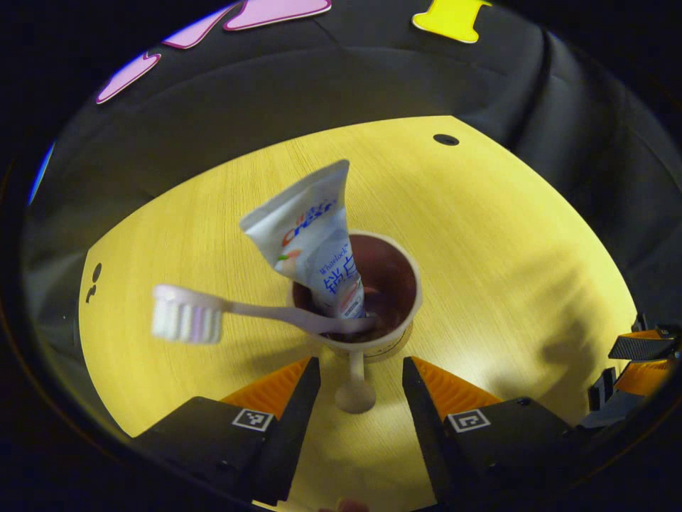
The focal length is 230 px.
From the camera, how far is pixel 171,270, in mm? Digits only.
267
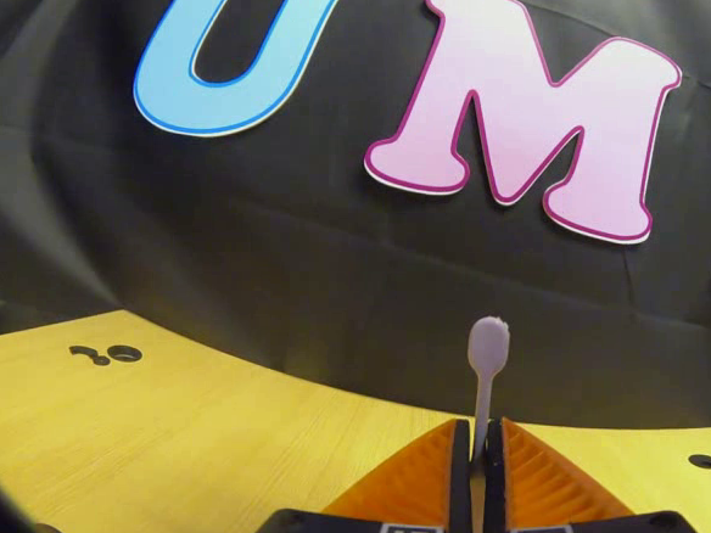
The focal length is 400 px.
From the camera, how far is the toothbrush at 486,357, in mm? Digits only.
133
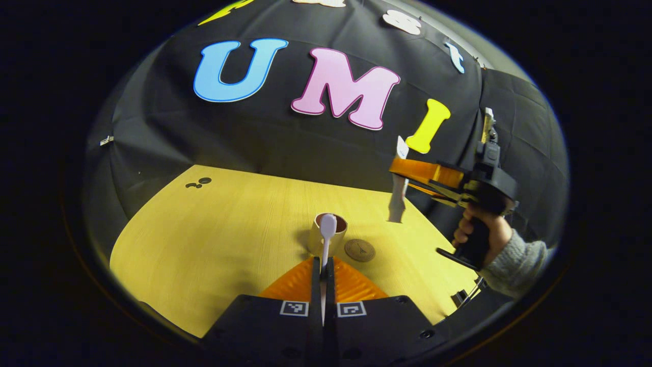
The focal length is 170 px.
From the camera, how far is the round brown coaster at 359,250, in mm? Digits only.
414
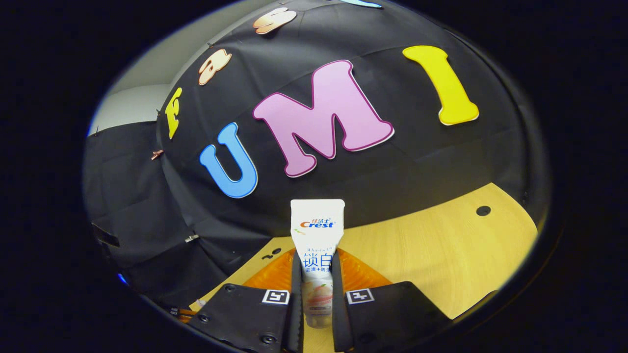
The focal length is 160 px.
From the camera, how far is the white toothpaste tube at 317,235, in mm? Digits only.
128
